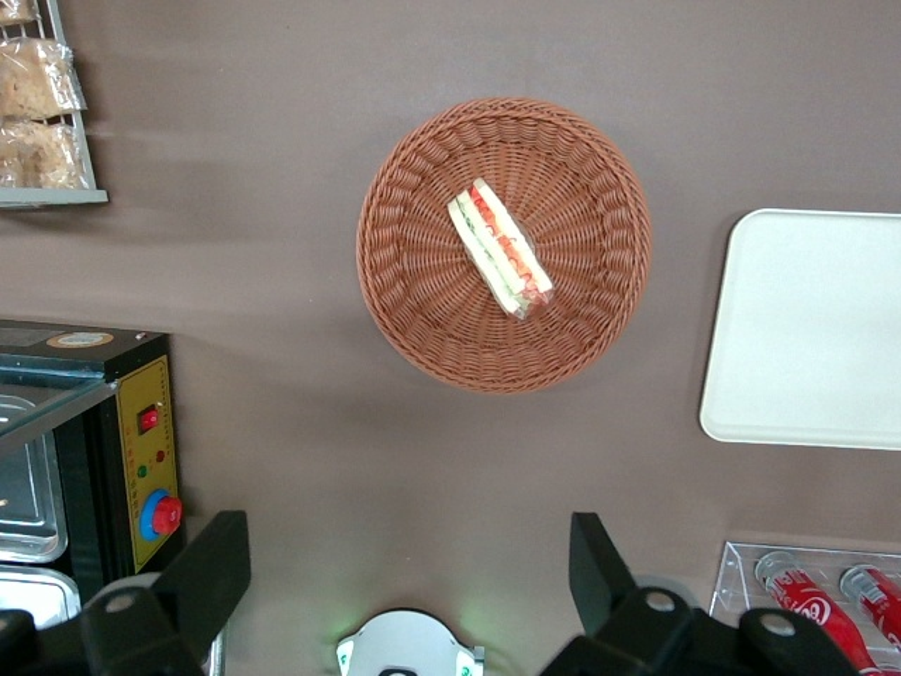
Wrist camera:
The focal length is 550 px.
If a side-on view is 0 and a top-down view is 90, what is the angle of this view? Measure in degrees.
75
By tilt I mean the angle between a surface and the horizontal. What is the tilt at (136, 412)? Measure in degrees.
89
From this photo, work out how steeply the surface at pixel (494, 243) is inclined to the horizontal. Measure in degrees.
48
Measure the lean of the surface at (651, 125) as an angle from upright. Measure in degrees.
90
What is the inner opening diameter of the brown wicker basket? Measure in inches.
11
